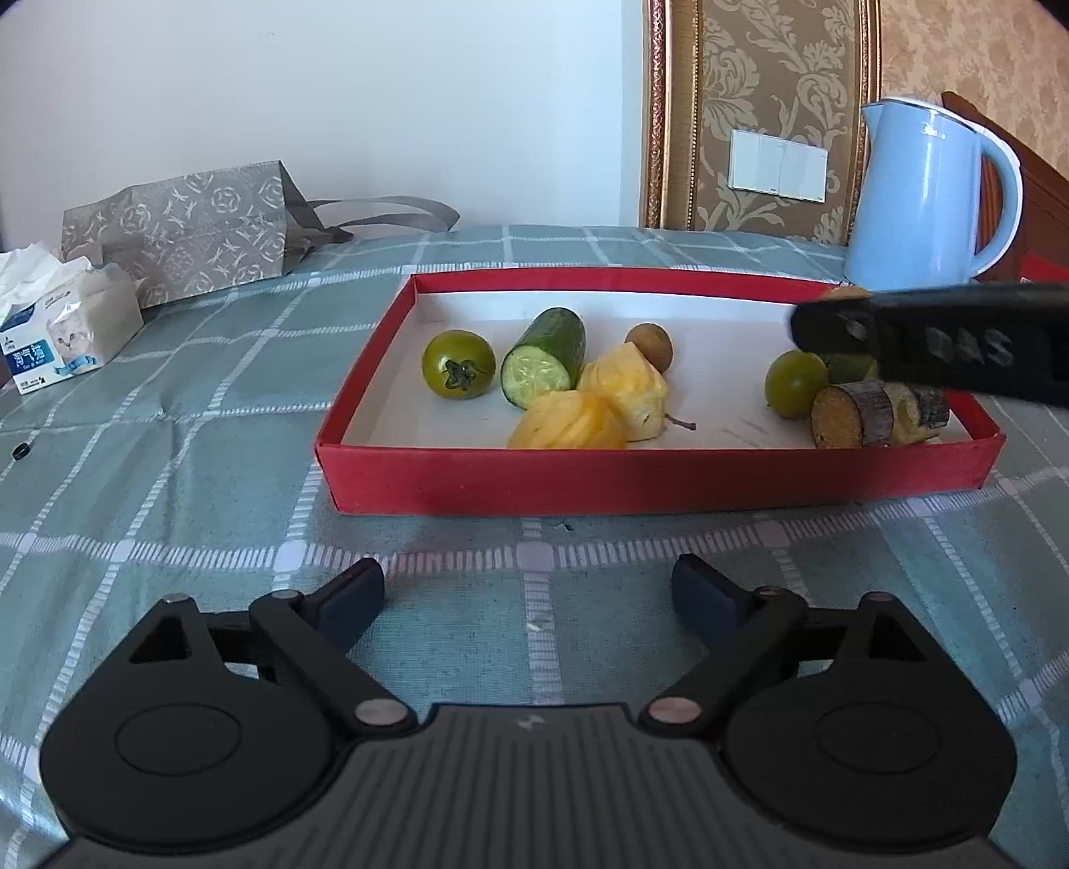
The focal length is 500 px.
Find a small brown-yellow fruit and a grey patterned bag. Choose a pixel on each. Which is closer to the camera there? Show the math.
Small brown-yellow fruit: at (651, 339), depth: about 24.3 cm
Grey patterned bag: at (198, 233), depth: about 37.9 cm
Comparison: 24.3 < 37.9
Closer to the camera: small brown-yellow fruit
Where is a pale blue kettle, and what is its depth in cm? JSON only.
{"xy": [919, 206], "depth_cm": 34.8}
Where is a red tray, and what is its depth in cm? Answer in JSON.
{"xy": [417, 478], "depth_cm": 16.6}
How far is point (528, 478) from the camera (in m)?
0.165
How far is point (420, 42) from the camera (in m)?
0.523
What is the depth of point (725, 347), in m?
0.287
